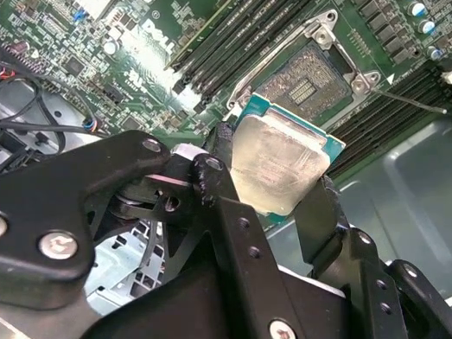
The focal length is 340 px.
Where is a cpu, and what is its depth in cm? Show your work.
Location: (276, 163)
Endpoints: (232, 138), (313, 183)
Apparent size = √((313 - 232)² + (183 - 138)²) = 93 px
Actual size ≈ 4.1 cm
Distance = focal length × actual size / apparent size = 340 × 4.1 / 93 = 15.0 cm
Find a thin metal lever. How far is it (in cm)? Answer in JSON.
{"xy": [410, 99], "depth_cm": 26.2}
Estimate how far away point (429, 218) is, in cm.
22.4
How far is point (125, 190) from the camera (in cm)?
9.9
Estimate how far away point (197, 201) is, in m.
0.10
